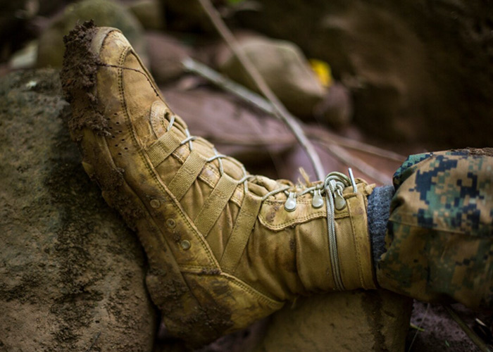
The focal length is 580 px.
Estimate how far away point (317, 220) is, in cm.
57.2
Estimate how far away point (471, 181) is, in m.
0.508
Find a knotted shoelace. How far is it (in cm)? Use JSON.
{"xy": [293, 192], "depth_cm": 60.3}
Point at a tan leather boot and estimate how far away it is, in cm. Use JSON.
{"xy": [205, 203], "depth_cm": 58.3}
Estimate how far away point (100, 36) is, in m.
0.561
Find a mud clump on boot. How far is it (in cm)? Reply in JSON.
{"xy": [82, 77], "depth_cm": 55.2}
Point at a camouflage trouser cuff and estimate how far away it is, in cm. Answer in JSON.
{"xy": [441, 229], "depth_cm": 50.4}
